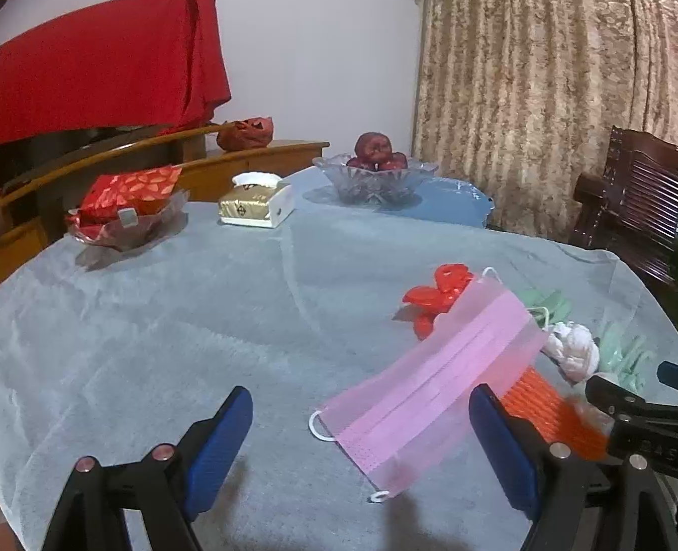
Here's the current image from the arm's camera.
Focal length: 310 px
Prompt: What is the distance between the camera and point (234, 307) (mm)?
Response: approx. 301mm

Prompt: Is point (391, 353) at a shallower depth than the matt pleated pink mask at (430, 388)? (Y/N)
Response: N

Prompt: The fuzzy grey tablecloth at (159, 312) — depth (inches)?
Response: approx. 11.5in

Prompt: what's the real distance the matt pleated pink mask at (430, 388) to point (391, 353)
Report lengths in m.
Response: approx. 0.065m

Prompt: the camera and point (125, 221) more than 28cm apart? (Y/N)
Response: Y

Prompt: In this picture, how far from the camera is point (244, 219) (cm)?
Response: approx. 51.5cm

